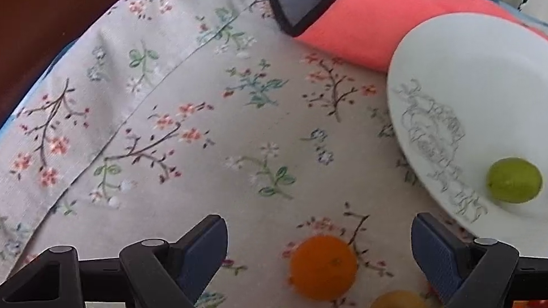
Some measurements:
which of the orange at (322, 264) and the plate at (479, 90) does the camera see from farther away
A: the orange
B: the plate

B

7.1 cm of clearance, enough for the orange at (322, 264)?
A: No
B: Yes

B

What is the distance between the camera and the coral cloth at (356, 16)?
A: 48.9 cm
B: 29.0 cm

B

